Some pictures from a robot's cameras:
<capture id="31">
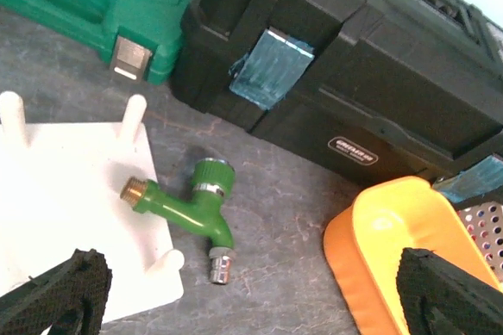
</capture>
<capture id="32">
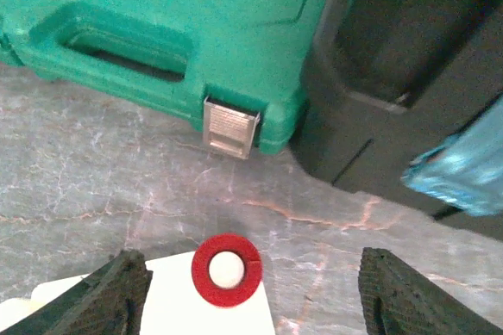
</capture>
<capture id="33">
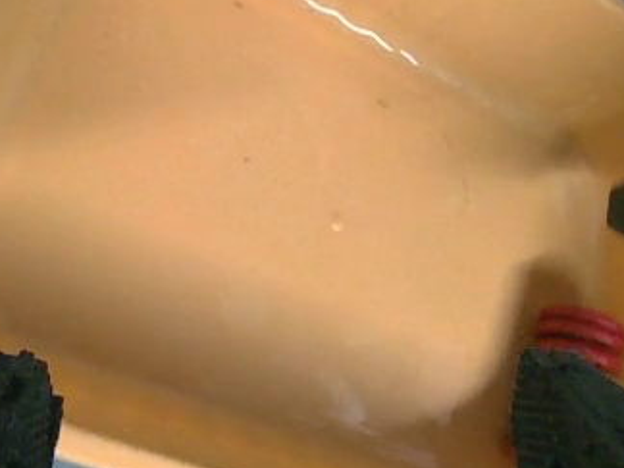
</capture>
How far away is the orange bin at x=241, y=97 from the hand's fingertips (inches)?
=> 5.8 inches
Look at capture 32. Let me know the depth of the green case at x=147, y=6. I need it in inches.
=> 8.4 inches
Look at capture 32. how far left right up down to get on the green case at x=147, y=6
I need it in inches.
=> left 2.8 inches, then up 2.8 inches
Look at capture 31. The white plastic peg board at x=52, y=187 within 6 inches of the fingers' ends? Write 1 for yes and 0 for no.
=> 0
